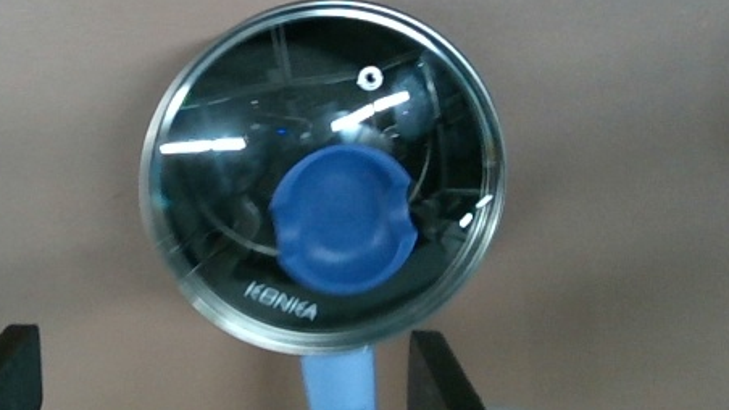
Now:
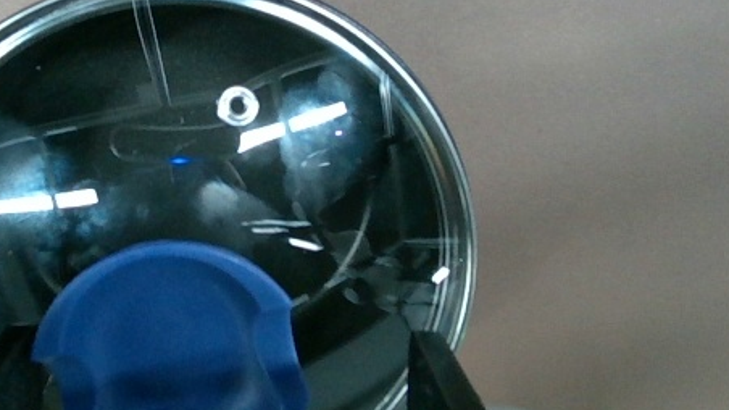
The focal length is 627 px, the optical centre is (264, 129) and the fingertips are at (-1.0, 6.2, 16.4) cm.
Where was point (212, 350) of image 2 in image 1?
[362, 205]
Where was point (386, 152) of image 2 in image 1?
[436, 128]
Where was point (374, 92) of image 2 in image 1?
[447, 74]
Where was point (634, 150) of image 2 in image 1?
[617, 127]
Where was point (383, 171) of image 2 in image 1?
[434, 140]
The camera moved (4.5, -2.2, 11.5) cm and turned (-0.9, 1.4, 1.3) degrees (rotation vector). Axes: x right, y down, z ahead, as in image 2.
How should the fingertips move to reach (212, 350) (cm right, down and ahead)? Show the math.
Same point in image 1: (362, 205)
Lens distortion: small
Without the rotation = (362, 205) rotated by (0.9, -1.4, -1.3) degrees = (348, 193)
Shift in y = 193 - 350 = -157 px
Pixels from centre = 193 - 129 = 64 px
Depth = (focal length * move down - pixels from centre * move ahead) / shift = (627 * (-2.2) - 64 * 11.5) / (-157) = (-1379.4 - 736) / (-157) = -2115.4 / (-157) = 13.5 cm
Right of the camera = (x - centre x) * depth / focal length = (212 - 264) * 13.5 / 627 = -1.1 cm
Down from the camera = (y - centre y) * depth / focal length = (350 - 129) * 13.5 / 627 = 4.8 cm
From the fingertips = (right, down, depth) - fingertips = (-1.1, 4.8, 13.5) - (-1.0, 6.2, 16.4) = (-0.1, -1.4, -2.9) cm
Would the fingertips close on that exact spot? maybe
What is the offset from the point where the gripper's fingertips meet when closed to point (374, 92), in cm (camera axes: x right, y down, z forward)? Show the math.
Same point in image 1: (447, 74)
Lens distortion: small
Without the rotation = (447, 74) rotated by (0.9, -1.4, -1.3) degrees = (429, 61)
Shift in x = 429 - 374 = 55 px
Pixels from centre = 429 - 264 = 165 px
Depth = (focal length * move right - pixels from centre * move ahead) / shift = (627 * 4.5 - 165 * 11.5) / 55 = (2821.5 - 1897.5) / 55 = 924 / 55 = 16.8 cm
Right of the camera = (x - centre x) * depth / focal length = (374 - 264) * 16.8 / 627 = 2.9 cm
Down from the camera = (y - centre y) * depth / focal length = (92 - 129) * 16.8 / 627 = -1.0 cm
From the fingertips = (right, down, depth) - fingertips = (2.9, -1.0, 16.8) - (-1.0, 6.2, 16.4) = (3.9, -7.2, 0.4) cm
Would the fingertips close on that exact spot? no
